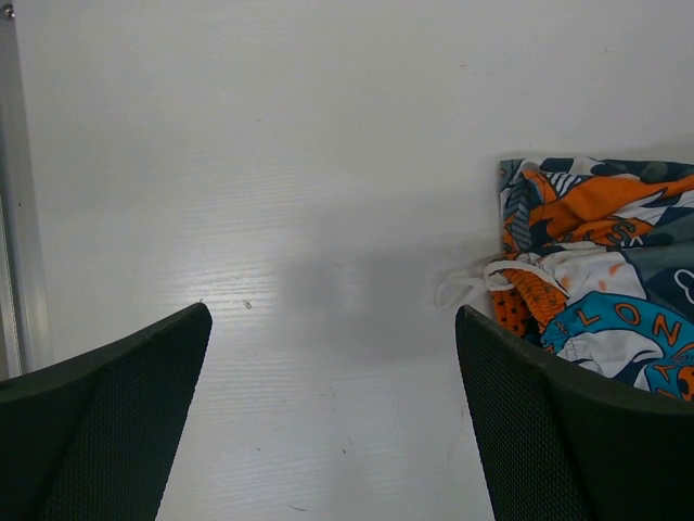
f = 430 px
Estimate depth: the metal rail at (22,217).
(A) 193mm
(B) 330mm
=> B
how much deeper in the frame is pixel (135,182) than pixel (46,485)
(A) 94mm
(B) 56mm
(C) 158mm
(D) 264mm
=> D
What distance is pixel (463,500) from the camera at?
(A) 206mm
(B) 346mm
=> B
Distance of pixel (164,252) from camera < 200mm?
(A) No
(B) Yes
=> A
